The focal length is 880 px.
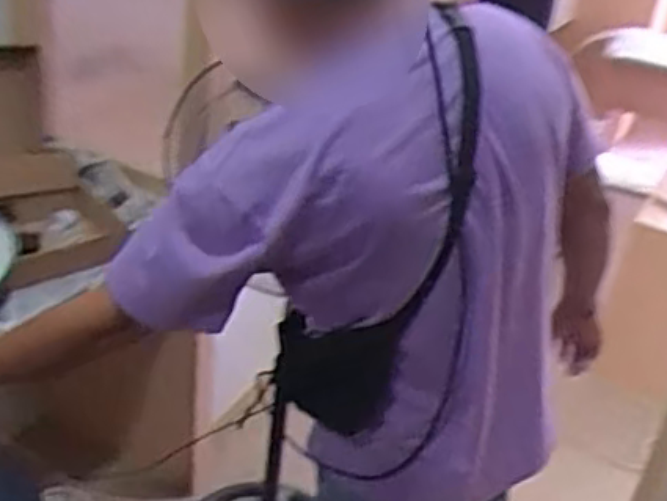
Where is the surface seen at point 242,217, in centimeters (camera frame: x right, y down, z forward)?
(-9.9, -3.6, 96.2)

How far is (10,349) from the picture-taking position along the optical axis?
122.3 cm

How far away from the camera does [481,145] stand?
1034 millimetres

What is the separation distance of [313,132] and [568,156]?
0.416 metres

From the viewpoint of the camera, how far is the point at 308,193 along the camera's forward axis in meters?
0.958

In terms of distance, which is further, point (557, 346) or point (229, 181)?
point (557, 346)

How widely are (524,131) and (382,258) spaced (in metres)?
0.256

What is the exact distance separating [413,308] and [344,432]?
9.75 inches

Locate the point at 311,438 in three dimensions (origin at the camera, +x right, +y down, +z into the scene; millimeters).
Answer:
(-32, 271, 1276)

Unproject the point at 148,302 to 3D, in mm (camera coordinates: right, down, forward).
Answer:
(-222, 62, 1057)

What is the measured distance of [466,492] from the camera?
4.011ft

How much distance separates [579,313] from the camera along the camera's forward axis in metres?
1.458

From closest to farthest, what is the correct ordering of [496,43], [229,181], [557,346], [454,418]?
[229,181], [496,43], [454,418], [557,346]

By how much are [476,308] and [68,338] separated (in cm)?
53.1

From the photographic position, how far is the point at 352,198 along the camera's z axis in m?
0.957

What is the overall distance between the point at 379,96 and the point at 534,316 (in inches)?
15.07

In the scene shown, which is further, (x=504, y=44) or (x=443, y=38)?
(x=504, y=44)

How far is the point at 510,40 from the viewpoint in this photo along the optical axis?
1.062m

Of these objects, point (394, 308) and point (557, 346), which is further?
point (557, 346)

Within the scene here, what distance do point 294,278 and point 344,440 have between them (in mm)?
288

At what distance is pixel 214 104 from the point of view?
1.720 metres

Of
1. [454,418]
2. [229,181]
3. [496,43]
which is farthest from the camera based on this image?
[454,418]

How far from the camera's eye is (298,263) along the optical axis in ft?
3.404
